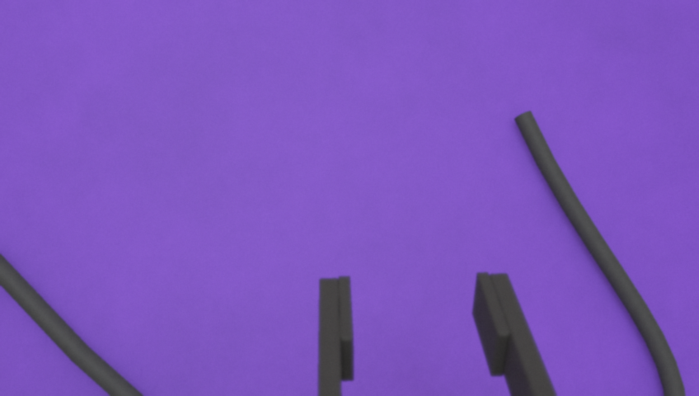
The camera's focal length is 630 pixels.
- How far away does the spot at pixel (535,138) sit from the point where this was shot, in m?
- 0.208 metres.
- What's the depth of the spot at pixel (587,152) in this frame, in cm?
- 21.4 centimetres.
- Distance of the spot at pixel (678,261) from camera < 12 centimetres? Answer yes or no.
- No.
